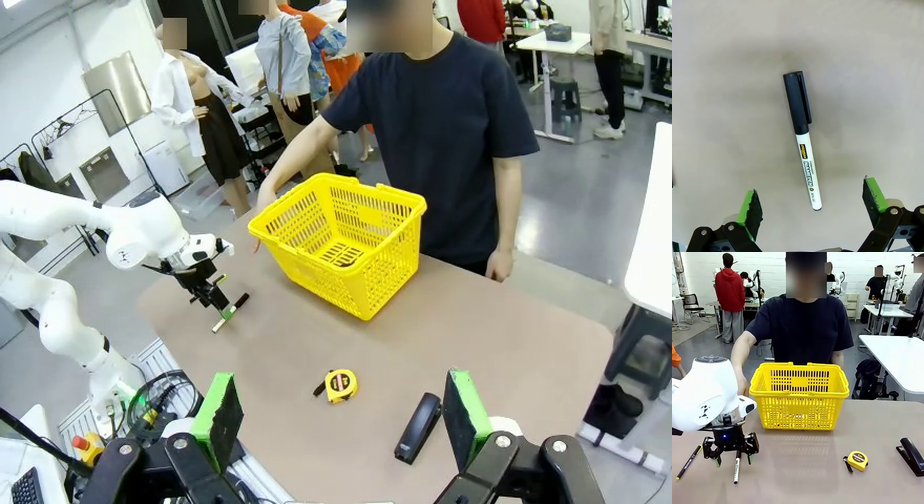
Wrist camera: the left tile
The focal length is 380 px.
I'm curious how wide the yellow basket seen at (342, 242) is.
Something like 37.2 cm.

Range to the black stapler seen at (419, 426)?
Close to 55.3 cm.

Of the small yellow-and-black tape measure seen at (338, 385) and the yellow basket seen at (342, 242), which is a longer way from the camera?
The yellow basket lies farther out.

